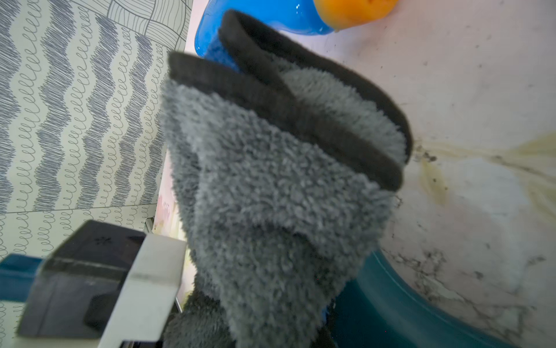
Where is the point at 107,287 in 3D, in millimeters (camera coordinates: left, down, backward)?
(60, 39, -70)

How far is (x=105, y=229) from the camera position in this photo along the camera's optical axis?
3.43 inches

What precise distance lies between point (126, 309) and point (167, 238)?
0.106ft

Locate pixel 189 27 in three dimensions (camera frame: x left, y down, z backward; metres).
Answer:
(0.165, -0.256, -0.374)

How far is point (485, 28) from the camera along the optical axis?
10.1 centimetres

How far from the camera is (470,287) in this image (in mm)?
100

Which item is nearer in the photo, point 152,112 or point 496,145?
point 496,145

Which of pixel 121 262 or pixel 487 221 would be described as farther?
pixel 487 221

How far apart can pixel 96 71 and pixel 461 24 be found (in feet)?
1.619

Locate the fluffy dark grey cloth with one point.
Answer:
[270, 186]

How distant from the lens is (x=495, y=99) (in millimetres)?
98

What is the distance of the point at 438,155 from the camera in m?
0.112

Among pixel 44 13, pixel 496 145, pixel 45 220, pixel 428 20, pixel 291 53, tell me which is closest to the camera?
pixel 291 53

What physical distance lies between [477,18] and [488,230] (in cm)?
10.4

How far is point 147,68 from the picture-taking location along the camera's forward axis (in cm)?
39.4

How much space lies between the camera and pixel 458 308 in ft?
0.338

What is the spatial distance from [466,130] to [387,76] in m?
0.055

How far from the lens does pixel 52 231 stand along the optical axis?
39.3 cm
